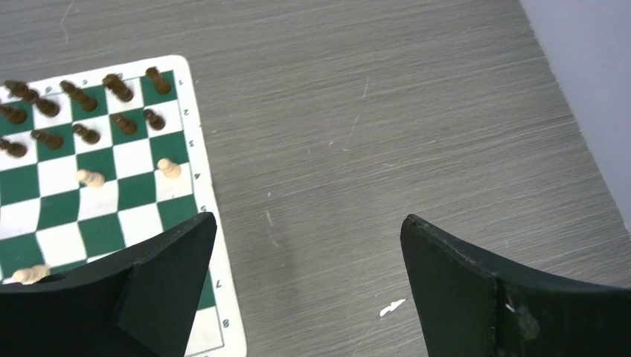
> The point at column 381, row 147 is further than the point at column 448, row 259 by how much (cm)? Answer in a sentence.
Subtracting the depth of the point at column 448, row 259 from that of the point at column 381, row 147 gives 25.6 centimeters.
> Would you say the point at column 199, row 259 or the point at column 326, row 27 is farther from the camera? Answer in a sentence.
Between the point at column 199, row 259 and the point at column 326, row 27, the greater distance from the camera belongs to the point at column 326, row 27.
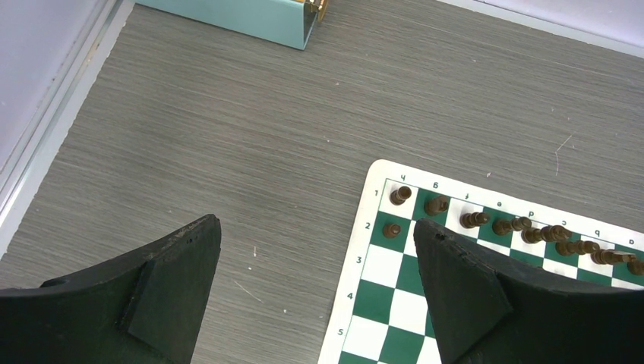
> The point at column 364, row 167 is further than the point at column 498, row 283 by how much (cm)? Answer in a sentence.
Subtracting the depth of the point at column 498, row 283 from that of the point at column 364, row 167 gives 28.6 centimeters.
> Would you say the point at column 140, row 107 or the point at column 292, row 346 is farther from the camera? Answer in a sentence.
Between the point at column 140, row 107 and the point at column 292, row 346, the greater distance from the camera belongs to the point at column 140, row 107.
